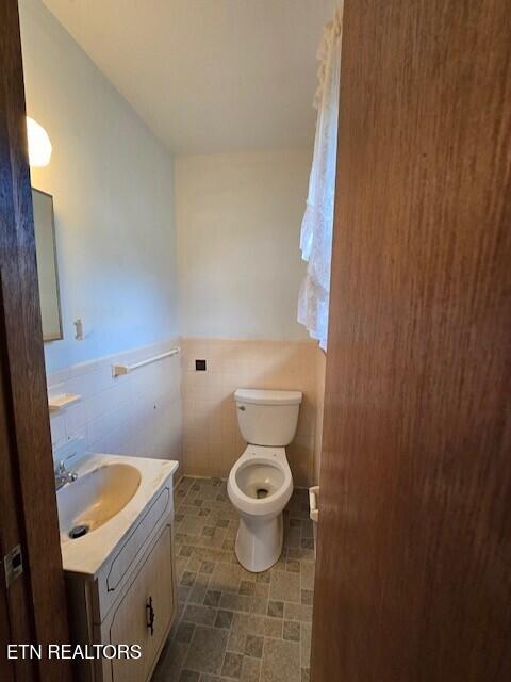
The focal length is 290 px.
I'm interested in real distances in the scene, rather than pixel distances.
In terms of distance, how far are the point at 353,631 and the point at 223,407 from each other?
6.08 feet

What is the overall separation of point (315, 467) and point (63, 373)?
5.62ft

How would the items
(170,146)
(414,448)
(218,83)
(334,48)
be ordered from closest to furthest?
(414,448) → (334,48) → (218,83) → (170,146)

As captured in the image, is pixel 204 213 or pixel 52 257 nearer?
pixel 52 257

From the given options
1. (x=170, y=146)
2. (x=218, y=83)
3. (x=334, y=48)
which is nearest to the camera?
(x=334, y=48)

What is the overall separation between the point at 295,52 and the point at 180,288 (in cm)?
150

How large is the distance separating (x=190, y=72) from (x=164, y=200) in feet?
2.56

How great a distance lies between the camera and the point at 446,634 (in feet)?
0.83

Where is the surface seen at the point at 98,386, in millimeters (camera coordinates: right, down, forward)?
(-741, 214, 1367)

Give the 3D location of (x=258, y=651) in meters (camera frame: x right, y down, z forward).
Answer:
(0.01, 1.30, 1.22)

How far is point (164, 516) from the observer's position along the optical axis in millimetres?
1137

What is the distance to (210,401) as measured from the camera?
2.29 meters

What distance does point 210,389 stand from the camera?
229 cm

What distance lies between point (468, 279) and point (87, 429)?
4.85ft

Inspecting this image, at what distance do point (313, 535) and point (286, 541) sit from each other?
0.59 feet

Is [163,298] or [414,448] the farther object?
[163,298]

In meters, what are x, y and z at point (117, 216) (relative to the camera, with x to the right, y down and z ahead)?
(-0.71, -0.64, 1.50)

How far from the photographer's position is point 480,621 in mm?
215

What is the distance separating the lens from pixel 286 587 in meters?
1.49

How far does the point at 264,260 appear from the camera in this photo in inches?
83.6

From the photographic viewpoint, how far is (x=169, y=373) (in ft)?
6.98

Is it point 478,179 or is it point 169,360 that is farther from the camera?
point 169,360

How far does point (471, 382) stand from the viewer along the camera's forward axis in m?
0.23
